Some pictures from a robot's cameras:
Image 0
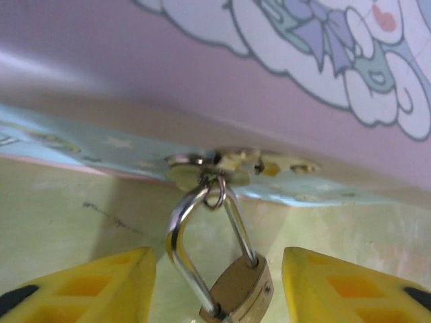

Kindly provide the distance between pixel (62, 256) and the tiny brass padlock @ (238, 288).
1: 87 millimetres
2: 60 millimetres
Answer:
2
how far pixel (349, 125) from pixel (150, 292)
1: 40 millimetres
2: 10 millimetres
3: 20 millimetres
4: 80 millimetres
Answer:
4
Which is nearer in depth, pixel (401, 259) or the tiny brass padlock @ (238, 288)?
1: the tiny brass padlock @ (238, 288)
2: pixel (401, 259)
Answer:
1
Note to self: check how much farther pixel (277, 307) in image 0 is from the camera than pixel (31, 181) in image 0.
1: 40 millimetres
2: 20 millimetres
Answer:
1
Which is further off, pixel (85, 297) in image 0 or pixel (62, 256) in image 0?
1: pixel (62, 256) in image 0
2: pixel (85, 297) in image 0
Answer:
1
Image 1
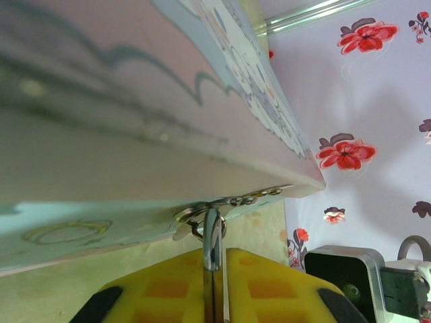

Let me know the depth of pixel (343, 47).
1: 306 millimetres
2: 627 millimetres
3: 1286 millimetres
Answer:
2
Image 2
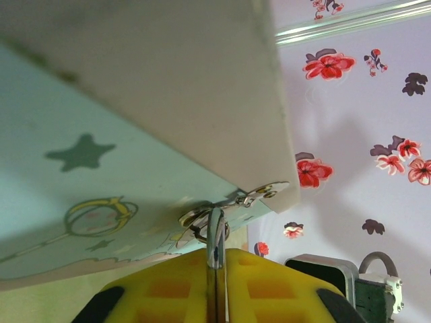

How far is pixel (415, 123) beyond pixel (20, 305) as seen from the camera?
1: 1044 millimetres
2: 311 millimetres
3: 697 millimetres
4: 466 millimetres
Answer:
4
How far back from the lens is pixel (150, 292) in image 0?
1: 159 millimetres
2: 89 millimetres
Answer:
2
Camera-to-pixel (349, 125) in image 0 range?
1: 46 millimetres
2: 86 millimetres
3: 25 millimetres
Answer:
1
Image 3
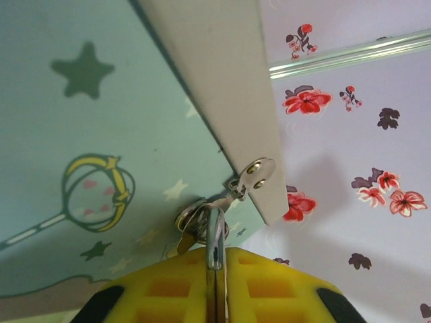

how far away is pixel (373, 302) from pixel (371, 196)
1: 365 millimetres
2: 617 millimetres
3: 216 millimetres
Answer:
3
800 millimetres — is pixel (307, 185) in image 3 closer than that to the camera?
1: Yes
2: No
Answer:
1
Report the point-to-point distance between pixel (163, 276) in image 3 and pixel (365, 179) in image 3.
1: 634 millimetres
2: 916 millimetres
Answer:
1
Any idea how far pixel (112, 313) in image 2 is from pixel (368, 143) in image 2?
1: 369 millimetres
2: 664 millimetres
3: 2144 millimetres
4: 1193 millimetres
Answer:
2
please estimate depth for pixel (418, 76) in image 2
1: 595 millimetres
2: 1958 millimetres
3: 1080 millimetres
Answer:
1
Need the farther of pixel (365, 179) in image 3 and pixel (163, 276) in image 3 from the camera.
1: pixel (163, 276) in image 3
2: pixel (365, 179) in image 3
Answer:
2
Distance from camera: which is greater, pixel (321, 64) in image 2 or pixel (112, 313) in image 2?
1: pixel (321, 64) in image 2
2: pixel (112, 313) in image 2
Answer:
1
